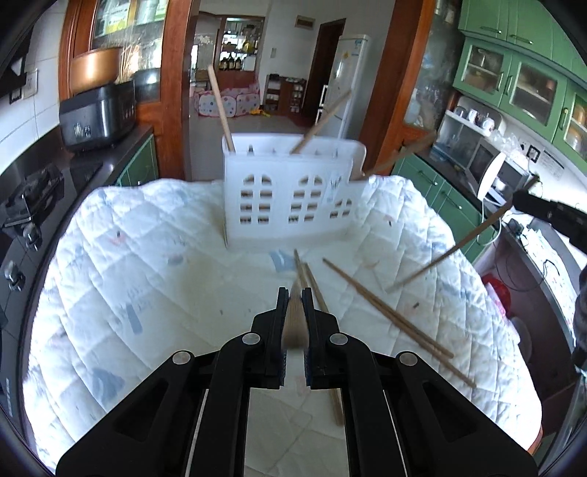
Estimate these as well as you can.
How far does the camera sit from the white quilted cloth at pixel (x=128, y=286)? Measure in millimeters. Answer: 225mm
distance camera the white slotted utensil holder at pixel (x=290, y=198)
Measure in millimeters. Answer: 267mm
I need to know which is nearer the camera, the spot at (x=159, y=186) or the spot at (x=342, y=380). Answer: The spot at (x=342, y=380)
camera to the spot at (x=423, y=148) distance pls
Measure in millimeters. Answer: 1169mm
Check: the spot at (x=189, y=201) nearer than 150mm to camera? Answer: No
